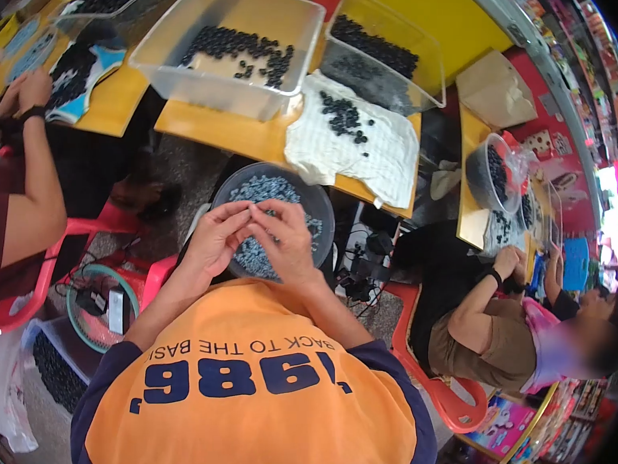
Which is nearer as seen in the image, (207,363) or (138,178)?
(207,363)

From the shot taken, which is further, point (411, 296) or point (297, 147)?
point (411, 296)

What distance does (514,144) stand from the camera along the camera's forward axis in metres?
0.629

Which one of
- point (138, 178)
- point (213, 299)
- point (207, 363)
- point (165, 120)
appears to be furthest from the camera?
point (138, 178)

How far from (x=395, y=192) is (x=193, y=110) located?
1.541ft

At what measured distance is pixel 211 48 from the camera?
0.415 m

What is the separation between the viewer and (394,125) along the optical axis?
0.548 meters

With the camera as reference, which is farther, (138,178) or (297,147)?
(138,178)

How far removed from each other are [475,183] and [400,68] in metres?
0.389

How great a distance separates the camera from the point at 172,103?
0.389 m

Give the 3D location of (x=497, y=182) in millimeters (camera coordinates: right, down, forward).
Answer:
(612, -150, 605)

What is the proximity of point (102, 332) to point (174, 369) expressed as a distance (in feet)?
1.825

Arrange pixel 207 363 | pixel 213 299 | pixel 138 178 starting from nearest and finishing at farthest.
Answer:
pixel 207 363 < pixel 213 299 < pixel 138 178

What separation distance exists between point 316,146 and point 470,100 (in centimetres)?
62.5

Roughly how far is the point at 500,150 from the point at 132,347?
108.4 centimetres

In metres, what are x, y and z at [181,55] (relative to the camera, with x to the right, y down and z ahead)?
(-0.279, -0.400, 0.392)

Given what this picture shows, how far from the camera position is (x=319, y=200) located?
1.642 feet

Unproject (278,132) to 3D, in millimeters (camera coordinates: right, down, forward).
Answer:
(-58, -200, 461)

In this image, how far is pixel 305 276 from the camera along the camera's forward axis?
14.03 inches

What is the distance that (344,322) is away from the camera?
385 mm

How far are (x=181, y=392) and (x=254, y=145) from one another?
0.416 metres

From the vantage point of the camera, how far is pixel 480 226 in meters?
0.599

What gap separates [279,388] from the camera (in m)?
0.201
